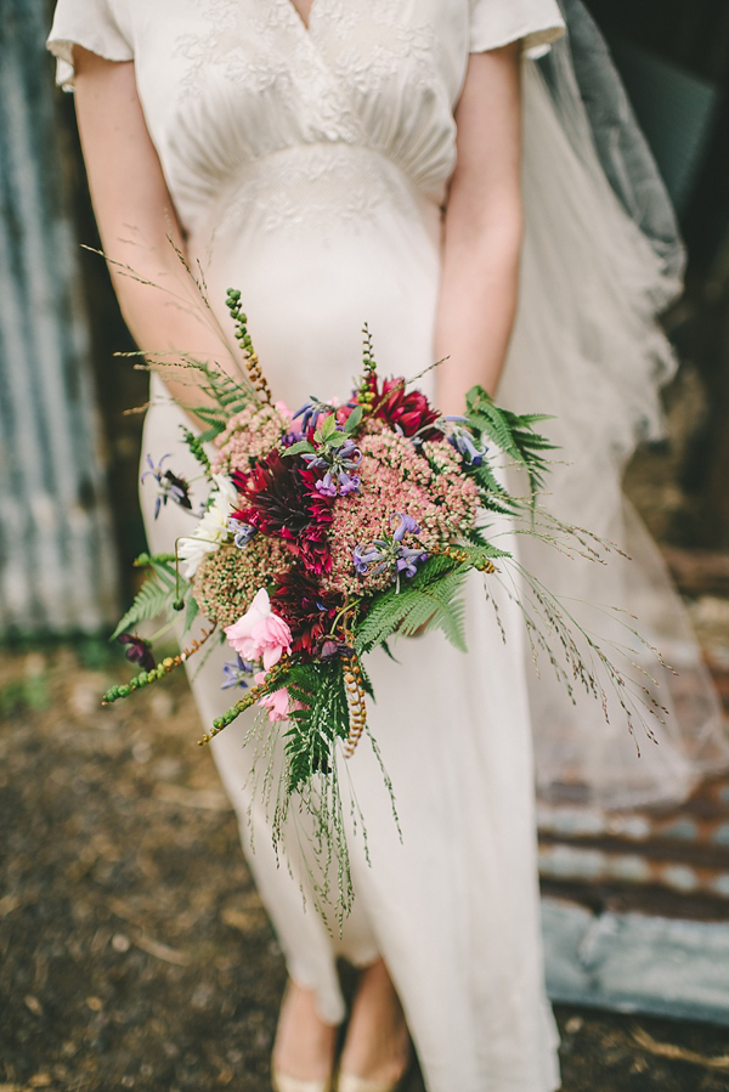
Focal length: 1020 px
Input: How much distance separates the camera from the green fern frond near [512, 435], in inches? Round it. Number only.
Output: 41
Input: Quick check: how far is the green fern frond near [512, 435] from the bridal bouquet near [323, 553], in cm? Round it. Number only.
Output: 25
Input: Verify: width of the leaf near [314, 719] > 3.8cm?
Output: Yep.
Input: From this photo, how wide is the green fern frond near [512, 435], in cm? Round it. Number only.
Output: 8
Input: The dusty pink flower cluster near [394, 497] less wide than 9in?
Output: Yep.
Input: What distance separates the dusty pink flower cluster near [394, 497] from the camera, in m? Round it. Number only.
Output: 0.94
